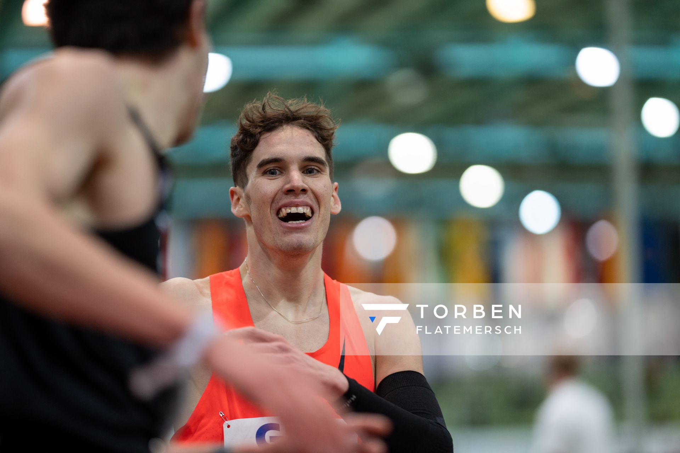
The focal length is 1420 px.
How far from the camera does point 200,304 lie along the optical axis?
4973 mm

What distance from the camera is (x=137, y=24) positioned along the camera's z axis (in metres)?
2.17

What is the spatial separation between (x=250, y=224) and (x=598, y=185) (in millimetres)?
14552

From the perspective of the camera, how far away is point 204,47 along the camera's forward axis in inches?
93.1

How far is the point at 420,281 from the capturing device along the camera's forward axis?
60.2 ft

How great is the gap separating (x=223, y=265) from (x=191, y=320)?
18.3 meters

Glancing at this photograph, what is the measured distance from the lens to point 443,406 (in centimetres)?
1728

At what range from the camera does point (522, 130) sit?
60.6ft

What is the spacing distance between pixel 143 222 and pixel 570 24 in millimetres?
14113

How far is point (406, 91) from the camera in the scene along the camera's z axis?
18.1 meters

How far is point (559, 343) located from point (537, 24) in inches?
213

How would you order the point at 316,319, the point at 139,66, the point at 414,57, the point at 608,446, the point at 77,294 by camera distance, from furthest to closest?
the point at 414,57, the point at 608,446, the point at 316,319, the point at 139,66, the point at 77,294

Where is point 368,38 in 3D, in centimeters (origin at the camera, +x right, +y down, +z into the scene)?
(31, -210, 1591)

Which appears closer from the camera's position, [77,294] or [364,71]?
[77,294]

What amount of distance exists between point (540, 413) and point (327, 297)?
440 inches

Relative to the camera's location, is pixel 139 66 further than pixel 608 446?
No

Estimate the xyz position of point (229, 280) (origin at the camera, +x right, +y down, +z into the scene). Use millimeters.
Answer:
(-408, 200, 5266)

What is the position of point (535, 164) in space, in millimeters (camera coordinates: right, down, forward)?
(2648, -846, 19281)

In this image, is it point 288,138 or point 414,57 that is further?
point 414,57

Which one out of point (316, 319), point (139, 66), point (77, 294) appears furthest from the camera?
point (316, 319)

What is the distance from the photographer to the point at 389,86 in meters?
17.9

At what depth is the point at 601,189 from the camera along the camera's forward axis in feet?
63.7

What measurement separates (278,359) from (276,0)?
11.8m
